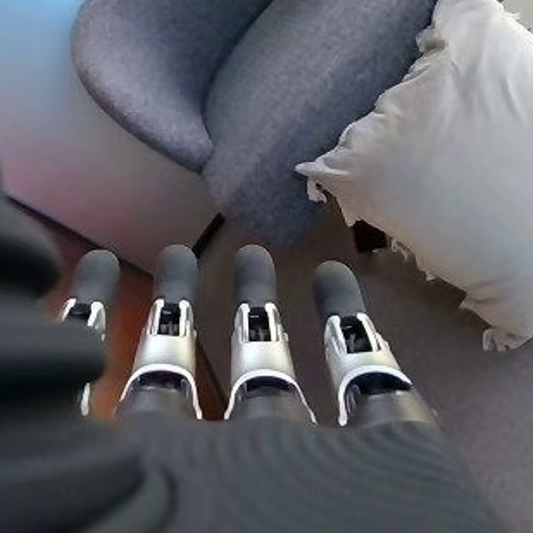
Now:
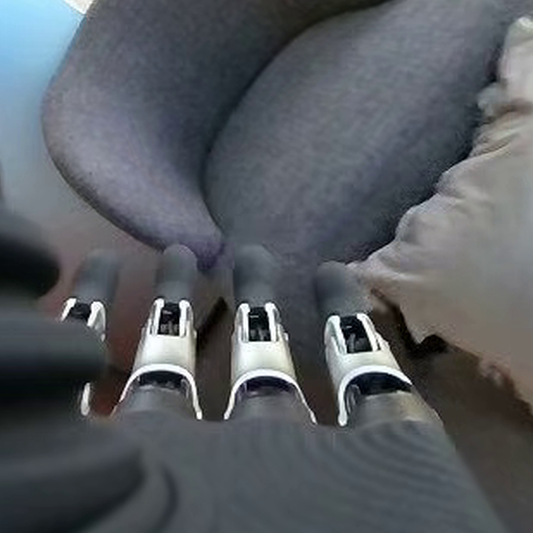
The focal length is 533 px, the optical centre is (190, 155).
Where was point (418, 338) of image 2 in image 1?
[350, 222]
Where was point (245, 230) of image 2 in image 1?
[230, 140]
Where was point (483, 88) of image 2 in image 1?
[422, 29]
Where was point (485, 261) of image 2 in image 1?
[394, 161]
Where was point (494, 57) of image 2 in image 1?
[432, 4]
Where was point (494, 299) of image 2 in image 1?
[398, 189]
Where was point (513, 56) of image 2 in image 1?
[443, 3]
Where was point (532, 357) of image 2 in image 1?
[423, 234]
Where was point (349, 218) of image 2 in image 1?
[303, 128]
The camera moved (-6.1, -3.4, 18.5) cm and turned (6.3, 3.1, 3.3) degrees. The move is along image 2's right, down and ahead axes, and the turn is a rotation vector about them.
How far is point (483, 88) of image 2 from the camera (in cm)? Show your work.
In image 1: (422, 29)
Lens distortion: small
With the camera's turn undone = (422, 29) rotated by (-6.3, -3.1, -3.3) degrees = (379, 80)
Parallax in x = 379 − 483 = -104 px
Pixels from centre = 379 − 190 = 189 px
Depth = (focal length × move right − pixels from centre × move ahead) ÷ parallax = (533 × (-6.1) − 189 × 18.5) ÷ (-104) = (-3251.3 − 3496.5) ÷ (-104) = -6747.8 ÷ (-104) = 64.9 cm
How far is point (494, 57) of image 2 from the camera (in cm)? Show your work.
In image 1: (432, 4)
Lens distortion: small
With the camera's turn undone = (432, 4) rotated by (-6.3, -3.1, -3.3) degrees = (385, 56)
Parallax in x = 385 − 494 = -109 px
Pixels from centre = 385 − 190 = 195 px
Depth = (focal length × move right − pixels from centre × move ahead) ÷ parallax = (533 × (-6.1) − 195 × 18.5) ÷ (-109) = (-3251.3 − 3607.5) ÷ (-109) = -6858.8 ÷ (-109) = 62.9 cm
